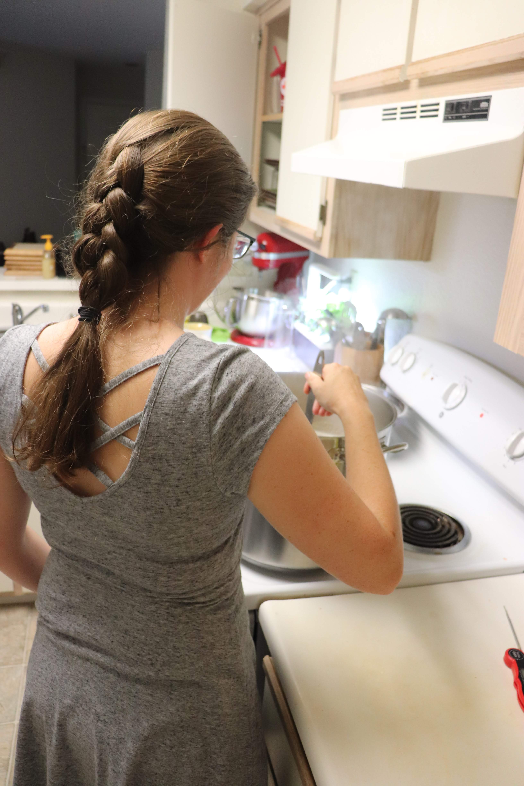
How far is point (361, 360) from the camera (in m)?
1.740
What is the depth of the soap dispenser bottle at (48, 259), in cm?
270.9
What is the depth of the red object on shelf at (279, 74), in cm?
205.5
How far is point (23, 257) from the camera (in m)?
2.713
